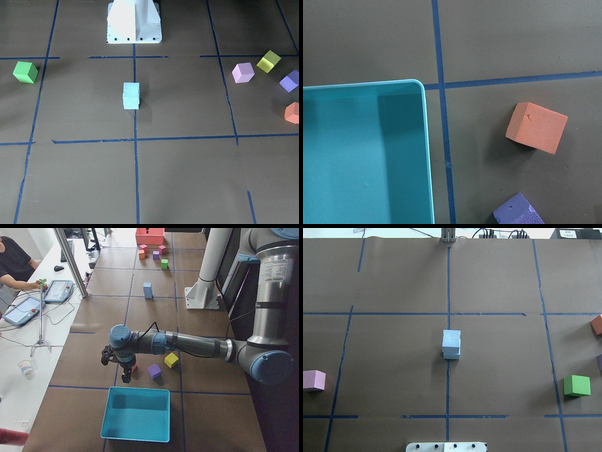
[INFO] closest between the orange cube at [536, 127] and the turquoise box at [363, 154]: the orange cube
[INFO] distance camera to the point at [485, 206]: 37.9 cm
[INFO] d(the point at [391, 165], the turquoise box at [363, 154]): 5.0 cm
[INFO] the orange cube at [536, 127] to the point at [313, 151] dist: 36.2 cm
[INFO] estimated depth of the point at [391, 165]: 36.9 cm
